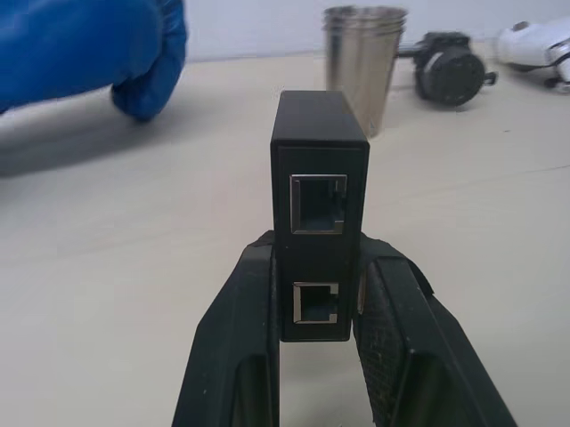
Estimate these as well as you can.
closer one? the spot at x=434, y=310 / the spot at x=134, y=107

the spot at x=434, y=310

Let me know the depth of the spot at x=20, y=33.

approx. 211 millimeters

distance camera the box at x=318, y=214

approx. 76 millimeters

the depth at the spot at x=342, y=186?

approx. 74 millimeters

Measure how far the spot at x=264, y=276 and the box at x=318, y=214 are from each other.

approx. 18 millimeters

